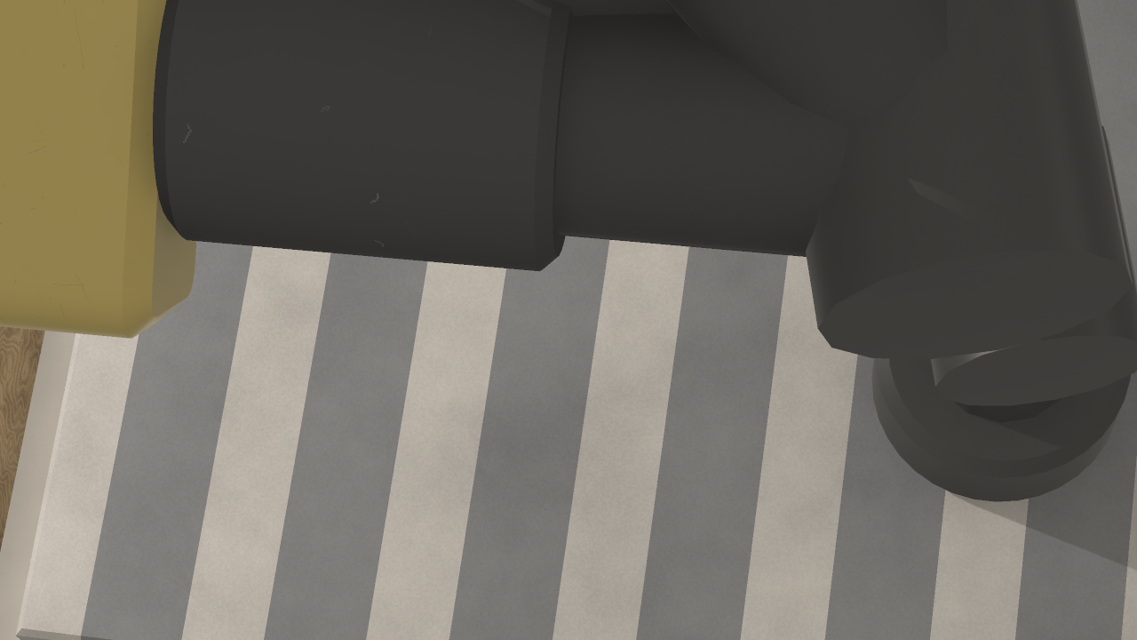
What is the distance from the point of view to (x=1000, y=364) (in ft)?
2.56

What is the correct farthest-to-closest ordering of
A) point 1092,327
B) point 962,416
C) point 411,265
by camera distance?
1. point 411,265
2. point 962,416
3. point 1092,327

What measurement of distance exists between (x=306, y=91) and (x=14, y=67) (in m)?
0.06

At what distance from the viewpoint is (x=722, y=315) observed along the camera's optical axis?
0.92m

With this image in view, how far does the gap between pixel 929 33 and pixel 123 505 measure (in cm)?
44.9

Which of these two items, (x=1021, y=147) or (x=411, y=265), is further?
(x=411, y=265)

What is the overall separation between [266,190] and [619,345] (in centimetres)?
38.8

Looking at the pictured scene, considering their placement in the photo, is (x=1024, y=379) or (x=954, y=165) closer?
(x=954, y=165)

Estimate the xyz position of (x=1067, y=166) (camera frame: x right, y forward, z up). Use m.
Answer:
(0.087, 0.524, 0.027)

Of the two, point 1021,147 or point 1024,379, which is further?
point 1024,379

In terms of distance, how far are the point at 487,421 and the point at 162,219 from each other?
0.37 metres

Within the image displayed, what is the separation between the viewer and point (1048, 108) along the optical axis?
527 millimetres

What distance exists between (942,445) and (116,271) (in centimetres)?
37.6

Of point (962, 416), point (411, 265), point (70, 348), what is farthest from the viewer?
point (70, 348)

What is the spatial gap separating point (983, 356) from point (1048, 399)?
5.2 centimetres

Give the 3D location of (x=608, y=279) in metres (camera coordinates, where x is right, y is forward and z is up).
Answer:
(0.012, 0.926, 0.013)

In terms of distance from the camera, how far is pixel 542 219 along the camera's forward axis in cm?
53.7

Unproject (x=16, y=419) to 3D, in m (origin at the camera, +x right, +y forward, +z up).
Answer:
(-0.347, 1.878, -0.062)

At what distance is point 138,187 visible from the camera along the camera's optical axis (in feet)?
1.78

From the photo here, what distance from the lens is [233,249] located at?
3.075 feet

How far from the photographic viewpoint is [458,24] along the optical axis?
0.53 meters

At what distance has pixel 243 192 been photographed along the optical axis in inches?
21.23

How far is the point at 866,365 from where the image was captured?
2.989 feet
